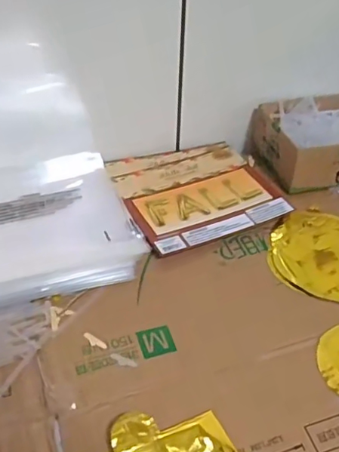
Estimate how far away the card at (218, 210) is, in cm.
64.2
